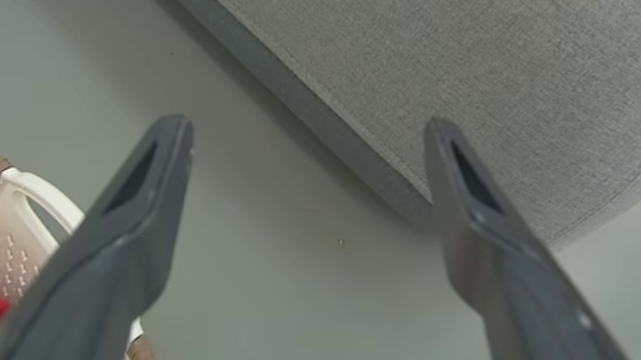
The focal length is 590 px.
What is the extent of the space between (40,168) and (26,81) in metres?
0.089

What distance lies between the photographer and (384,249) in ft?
1.802

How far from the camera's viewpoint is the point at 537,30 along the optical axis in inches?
13.36

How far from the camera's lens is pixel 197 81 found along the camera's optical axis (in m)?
0.564

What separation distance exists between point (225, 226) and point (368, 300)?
13.9cm

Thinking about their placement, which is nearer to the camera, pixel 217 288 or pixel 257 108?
pixel 217 288

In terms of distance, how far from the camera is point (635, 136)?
1.165 ft

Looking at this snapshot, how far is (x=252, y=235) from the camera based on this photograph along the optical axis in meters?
0.505

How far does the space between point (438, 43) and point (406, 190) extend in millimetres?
130

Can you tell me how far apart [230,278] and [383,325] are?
0.450 feet

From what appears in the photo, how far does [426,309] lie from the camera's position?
1.753ft

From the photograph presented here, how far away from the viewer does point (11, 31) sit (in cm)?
50.9

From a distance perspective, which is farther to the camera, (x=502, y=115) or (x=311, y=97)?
(x=311, y=97)

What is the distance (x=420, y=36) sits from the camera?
1.243 ft

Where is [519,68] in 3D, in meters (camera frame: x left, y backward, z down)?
(-0.122, -0.354, -0.068)

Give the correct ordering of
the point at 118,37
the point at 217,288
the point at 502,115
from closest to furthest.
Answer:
the point at 502,115 < the point at 217,288 < the point at 118,37

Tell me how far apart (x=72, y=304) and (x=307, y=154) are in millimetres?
497

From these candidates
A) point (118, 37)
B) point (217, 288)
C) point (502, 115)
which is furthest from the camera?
point (118, 37)

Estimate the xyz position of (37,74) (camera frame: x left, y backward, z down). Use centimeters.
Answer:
(25.1, -49.7, -9.3)

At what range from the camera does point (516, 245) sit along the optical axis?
9.4 cm

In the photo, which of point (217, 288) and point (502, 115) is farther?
point (217, 288)

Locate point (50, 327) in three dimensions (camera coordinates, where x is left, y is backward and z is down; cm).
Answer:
(3.3, -7.2, 1.8)

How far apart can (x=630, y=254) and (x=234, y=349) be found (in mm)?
463
